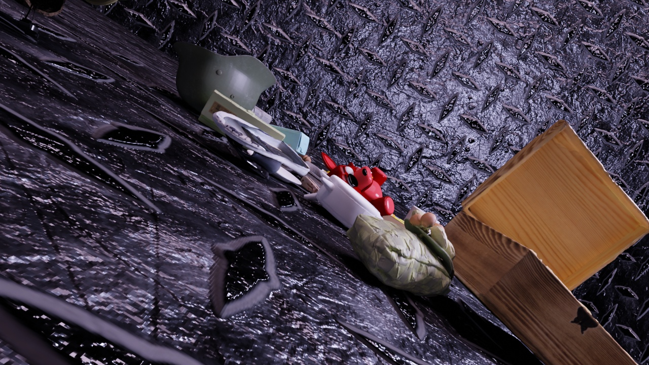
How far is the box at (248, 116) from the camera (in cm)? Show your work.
Edges: (210, 95), (283, 140)
Physical span ≈ 19.6 cm
Span in pixels = √((283 − 210)² + (140 − 95)²) = 86 px
Focal length ≈ 470 px
Depth = focal length × physical span ÷ span in pixels = 470 × 19.6 ÷ 86 = 107.1 cm
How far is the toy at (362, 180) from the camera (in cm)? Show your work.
Edges: (321, 153), (394, 209)
Physical span ≈ 23.7 cm
Span in pixels = √((394 − 321)² + (209 − 153)²) = 92 px
Depth = focal length × physical span ÷ span in pixels = 470 × 23.7 ÷ 92 = 121.1 cm
